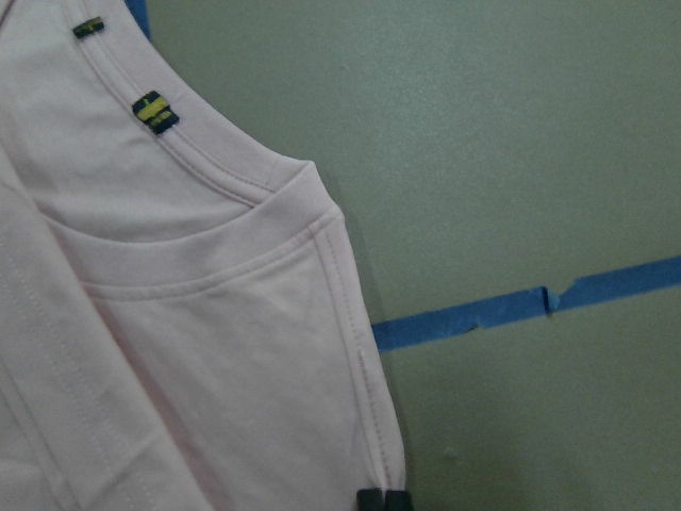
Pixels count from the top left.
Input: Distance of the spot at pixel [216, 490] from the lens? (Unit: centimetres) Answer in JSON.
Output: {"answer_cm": 15.4}
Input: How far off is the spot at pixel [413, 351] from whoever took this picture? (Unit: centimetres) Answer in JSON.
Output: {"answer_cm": 16.7}
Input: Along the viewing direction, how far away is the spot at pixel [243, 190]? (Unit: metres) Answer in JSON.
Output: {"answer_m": 0.184}
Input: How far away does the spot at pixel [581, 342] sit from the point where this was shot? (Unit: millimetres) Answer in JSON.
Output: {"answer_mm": 168}
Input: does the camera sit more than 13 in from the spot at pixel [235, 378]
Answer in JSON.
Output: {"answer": false}
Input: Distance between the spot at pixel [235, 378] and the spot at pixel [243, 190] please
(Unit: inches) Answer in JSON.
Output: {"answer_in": 2.7}
